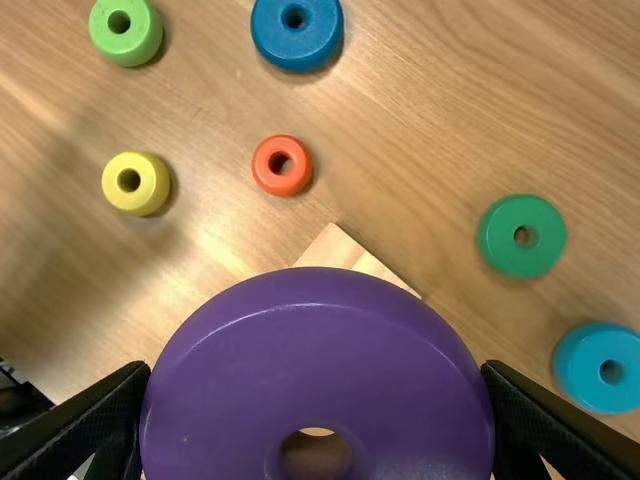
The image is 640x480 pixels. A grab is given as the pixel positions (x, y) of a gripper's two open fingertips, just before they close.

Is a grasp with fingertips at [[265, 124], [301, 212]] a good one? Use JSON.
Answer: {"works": true}

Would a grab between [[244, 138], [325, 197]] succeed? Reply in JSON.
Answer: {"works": true}

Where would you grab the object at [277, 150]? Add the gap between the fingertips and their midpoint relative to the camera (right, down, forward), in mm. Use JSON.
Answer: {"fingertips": [[251, 195], [317, 138]], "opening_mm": 64, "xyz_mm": [-22, -55, 288]}

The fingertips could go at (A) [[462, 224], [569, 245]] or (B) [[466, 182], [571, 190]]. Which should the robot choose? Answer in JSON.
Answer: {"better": "A", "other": "slips"}

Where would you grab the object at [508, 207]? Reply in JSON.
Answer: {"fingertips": [[514, 291], [515, 180]]}

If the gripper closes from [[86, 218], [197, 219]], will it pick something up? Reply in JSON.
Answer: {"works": false, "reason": "slips"}

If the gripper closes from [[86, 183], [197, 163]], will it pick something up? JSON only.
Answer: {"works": true}

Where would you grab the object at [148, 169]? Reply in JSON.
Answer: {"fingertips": [[131, 228], [153, 140]]}

